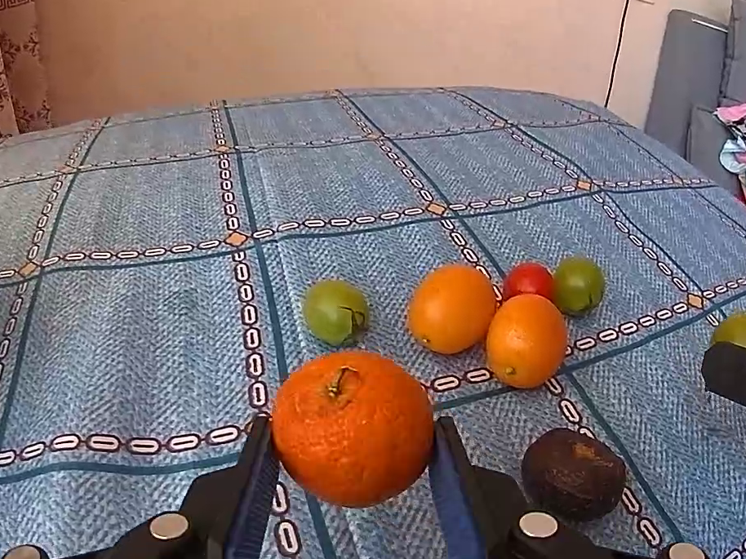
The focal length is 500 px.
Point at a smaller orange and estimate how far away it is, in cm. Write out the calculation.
Position in the image: (529, 333)
Edge pixels: (526, 294), (526, 388)
Size in the image = 388 − 294 = 94 px
Physical size ≈ 3.9 cm
Depth = focal length × physical size / size in the image = 500 × 3.9 / 94 = 20.7 cm
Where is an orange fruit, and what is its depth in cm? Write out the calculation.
Position in the image: (353, 418)
Edge pixels: (273, 428), (432, 428)
Size in the image = 432 − 273 = 159 px
Physical size ≈ 3.5 cm
Depth = focal length × physical size / size in the image = 500 × 3.5 / 159 = 11.0 cm
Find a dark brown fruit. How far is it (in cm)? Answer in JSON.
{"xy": [575, 476], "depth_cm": 14.6}
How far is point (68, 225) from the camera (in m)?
0.274
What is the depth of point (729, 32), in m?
1.034
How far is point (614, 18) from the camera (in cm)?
110.5
